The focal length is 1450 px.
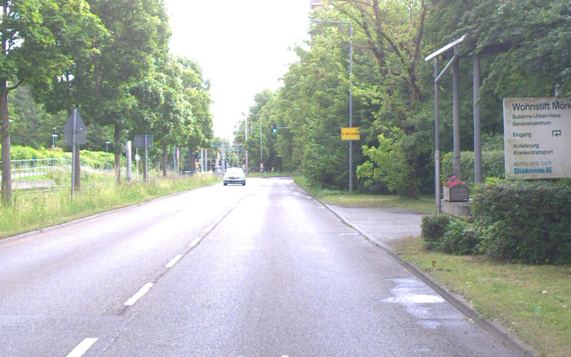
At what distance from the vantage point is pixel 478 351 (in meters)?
12.2

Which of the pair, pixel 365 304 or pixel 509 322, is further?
pixel 365 304

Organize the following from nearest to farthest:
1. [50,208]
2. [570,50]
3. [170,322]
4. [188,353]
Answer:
[188,353] → [170,322] → [570,50] → [50,208]

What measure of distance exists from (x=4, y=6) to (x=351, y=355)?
29.3 meters

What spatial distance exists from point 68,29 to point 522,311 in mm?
25436

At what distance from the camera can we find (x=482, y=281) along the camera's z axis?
1791 centimetres

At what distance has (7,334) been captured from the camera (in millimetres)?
13205

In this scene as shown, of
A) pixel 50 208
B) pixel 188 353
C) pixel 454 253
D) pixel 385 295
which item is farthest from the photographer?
pixel 50 208

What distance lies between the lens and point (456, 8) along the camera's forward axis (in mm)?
52801

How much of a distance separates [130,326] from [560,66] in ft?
28.6

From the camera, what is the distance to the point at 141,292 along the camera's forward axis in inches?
695

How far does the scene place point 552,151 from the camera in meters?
22.4

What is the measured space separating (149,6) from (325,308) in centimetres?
3369

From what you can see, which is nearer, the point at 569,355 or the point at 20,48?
the point at 569,355

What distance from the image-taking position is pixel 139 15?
159 feet

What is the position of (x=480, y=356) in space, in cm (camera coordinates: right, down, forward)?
(158, 144, 1180)

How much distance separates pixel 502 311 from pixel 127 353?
13.0 feet

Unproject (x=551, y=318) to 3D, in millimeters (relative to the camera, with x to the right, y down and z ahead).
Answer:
(2483, 1296, 13601)

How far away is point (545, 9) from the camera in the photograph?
21.4 metres

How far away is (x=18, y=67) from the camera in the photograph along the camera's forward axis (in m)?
36.7

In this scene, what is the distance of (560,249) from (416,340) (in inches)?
306

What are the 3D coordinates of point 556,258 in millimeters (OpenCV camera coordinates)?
(3797, 1111, 20369)

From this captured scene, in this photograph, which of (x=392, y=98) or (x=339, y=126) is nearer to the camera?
(x=392, y=98)
